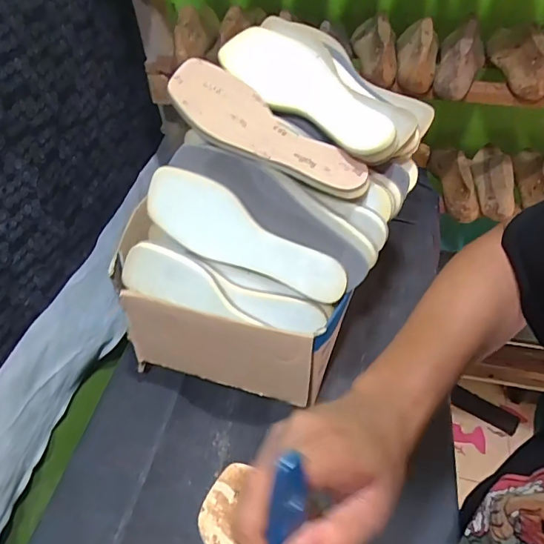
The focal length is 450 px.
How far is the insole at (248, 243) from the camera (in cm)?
50.9
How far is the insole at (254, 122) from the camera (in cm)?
47.5
